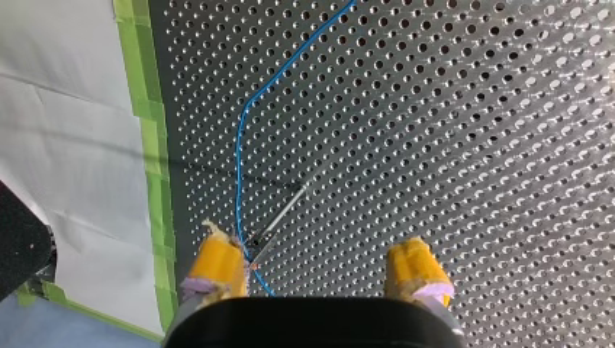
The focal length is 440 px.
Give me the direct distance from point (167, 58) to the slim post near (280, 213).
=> 0.235 metres.
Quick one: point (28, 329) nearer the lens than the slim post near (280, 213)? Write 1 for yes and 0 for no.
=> 0
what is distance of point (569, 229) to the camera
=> 0.439 metres.
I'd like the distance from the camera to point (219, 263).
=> 0.122 metres.
